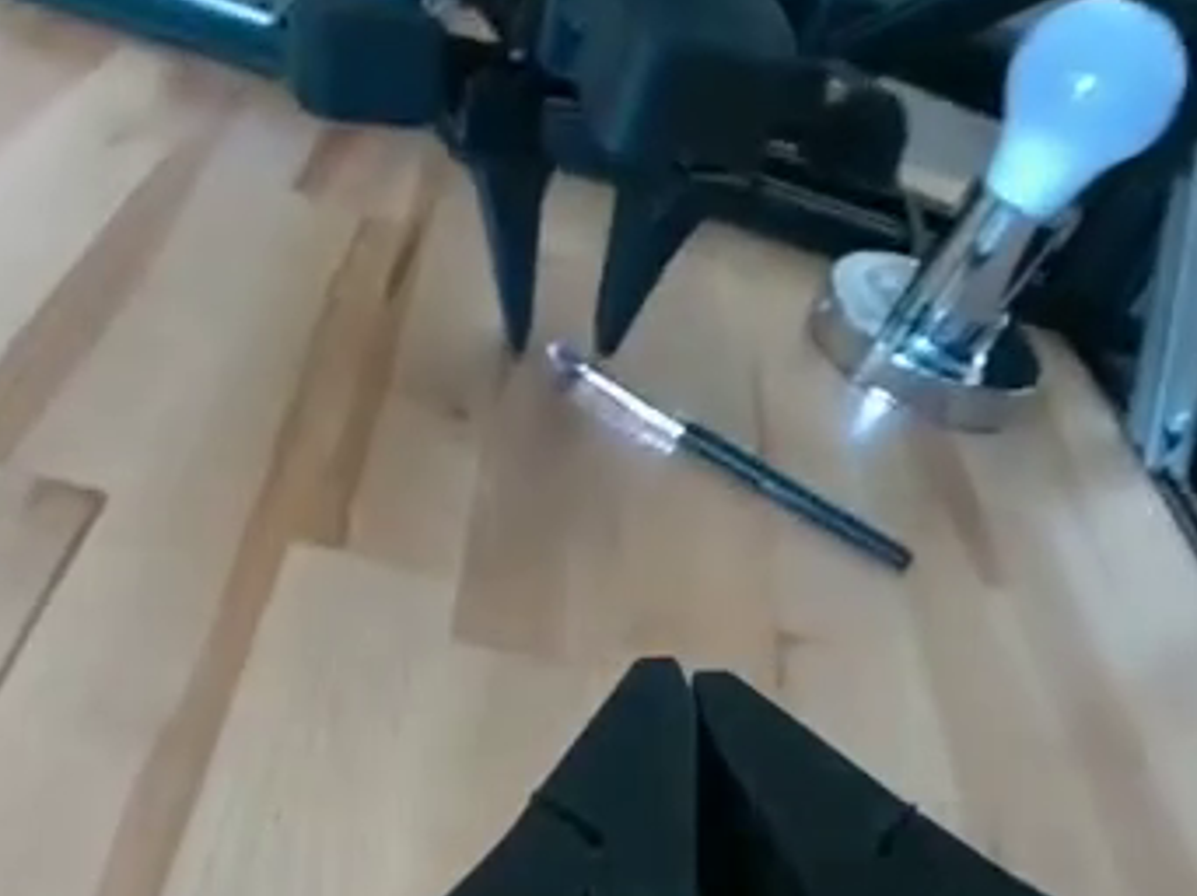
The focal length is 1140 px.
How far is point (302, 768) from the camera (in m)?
0.231
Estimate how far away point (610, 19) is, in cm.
26.0
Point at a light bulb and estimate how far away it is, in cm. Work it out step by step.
Location: (1097, 68)
Endpoints: (1008, 65), (1148, 145)
Span in the image = √((1148 − 1008)² + (145 − 65)²) = 161 px
Actual span ≈ 5.6 cm
Distance from the camera = focal length × actual span ÷ span in the image = 1140 × 5.6 ÷ 161 = 39.7 cm
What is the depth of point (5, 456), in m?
0.270
